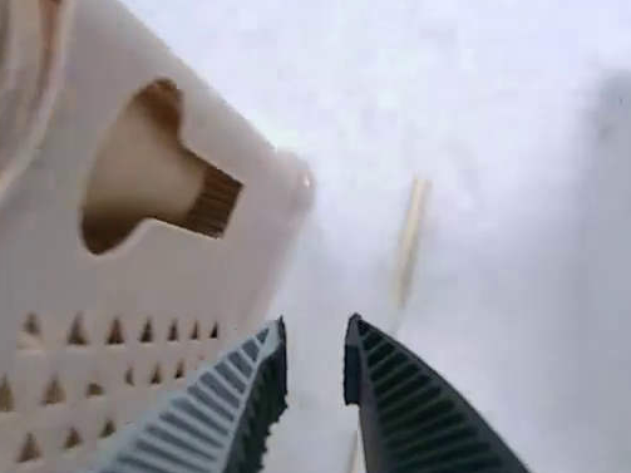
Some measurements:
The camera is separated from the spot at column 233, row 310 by 22.6 centimeters.
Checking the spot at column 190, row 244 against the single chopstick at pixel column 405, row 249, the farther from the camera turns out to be the single chopstick at pixel column 405, row 249.
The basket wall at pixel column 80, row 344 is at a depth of 14.7 centimeters.
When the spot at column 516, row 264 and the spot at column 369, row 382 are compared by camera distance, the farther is the spot at column 516, row 264.
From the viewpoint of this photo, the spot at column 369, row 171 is 24.9 centimeters away.
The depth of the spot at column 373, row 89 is 25.4 centimeters.
